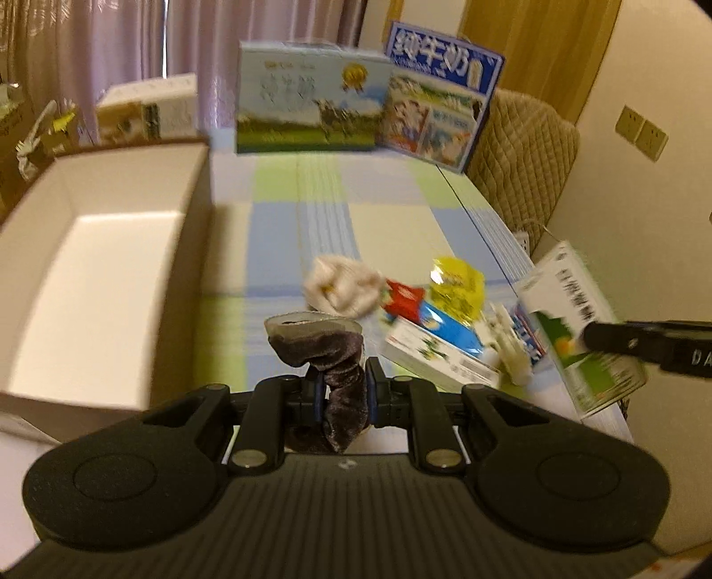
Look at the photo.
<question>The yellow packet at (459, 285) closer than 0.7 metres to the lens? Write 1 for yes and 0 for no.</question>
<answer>1</answer>
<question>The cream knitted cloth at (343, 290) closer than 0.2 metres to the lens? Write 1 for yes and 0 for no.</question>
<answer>0</answer>
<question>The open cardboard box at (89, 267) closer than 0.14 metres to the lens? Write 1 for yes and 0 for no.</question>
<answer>0</answer>
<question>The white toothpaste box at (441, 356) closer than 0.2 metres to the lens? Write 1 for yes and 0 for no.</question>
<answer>0</answer>
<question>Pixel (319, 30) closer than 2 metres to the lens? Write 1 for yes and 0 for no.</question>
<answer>1</answer>
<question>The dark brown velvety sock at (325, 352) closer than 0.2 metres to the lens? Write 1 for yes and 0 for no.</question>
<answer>1</answer>
